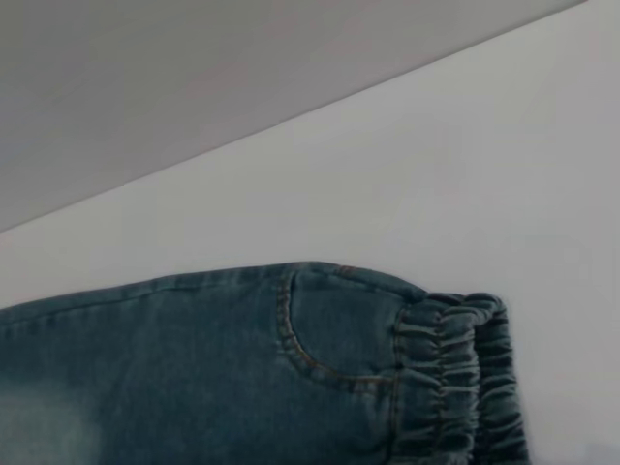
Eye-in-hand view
Less than 0.8 m from the camera: is that where pixel x=324, y=387 is? Reply YES or NO.
Answer:
YES
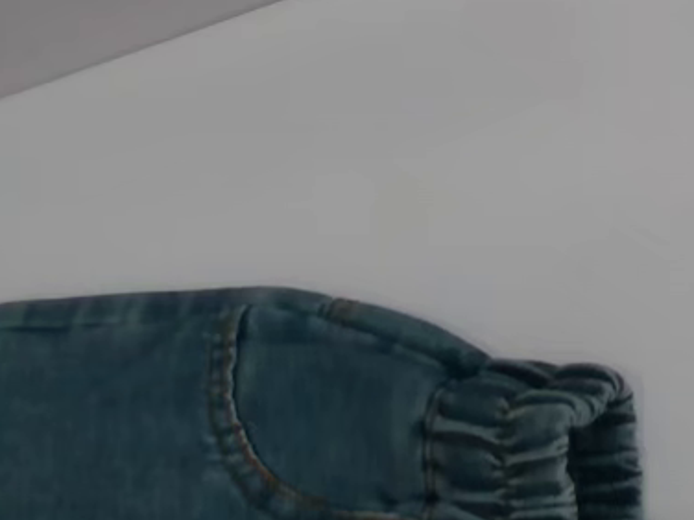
Less than 0.5 m from the camera: is that where the bench @ x=611, y=115 is? Reply YES or NO.
Answer:
YES
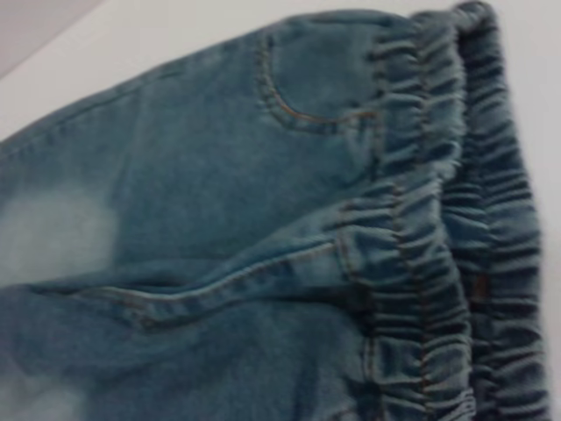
Less than 0.4 m from the camera: is that where pixel x=505, y=384 is? Reply YES or NO.
Answer:
YES
